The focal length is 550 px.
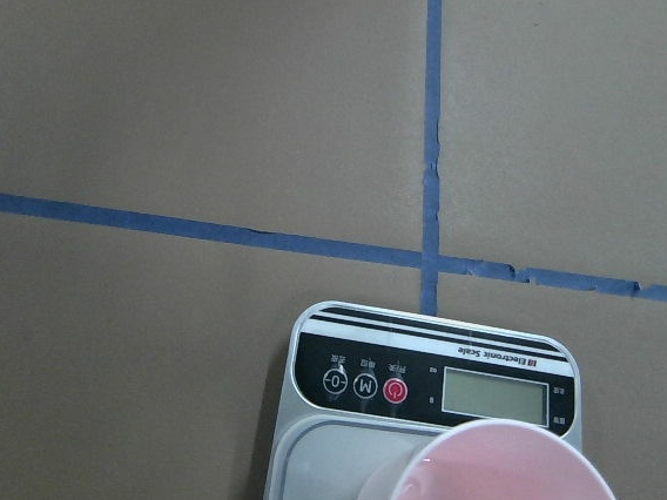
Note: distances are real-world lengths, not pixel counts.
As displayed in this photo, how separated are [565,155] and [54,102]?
1.005ft

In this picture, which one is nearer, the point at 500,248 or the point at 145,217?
the point at 145,217

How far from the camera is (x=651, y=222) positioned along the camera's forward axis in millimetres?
337

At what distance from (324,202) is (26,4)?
0.704 ft

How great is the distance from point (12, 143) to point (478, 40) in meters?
0.291

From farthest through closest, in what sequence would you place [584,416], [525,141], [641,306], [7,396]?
[525,141] → [641,306] → [584,416] → [7,396]

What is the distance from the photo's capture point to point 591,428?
290mm

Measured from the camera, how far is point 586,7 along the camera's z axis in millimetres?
387

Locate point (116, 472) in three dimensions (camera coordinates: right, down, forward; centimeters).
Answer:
(-9.9, 10.2, 25.3)

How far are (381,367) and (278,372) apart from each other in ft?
0.172

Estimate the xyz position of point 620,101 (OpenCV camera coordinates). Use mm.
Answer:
(194, -100, 364)

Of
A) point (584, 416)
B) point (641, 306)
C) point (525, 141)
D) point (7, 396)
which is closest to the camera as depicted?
point (7, 396)

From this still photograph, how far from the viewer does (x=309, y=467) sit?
0.238m

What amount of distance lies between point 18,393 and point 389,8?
1.019ft

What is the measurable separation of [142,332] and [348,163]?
0.479 ft

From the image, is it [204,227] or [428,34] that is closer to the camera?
[204,227]

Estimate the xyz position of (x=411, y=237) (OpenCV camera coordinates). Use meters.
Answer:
(0.045, -0.007, 0.311)

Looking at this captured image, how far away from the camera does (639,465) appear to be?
28.7 centimetres

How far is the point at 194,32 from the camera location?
33.5cm

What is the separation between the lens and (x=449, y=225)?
31.7cm

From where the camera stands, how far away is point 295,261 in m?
0.297

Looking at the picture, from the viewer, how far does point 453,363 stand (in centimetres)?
26.8

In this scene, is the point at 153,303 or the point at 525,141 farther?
the point at 525,141
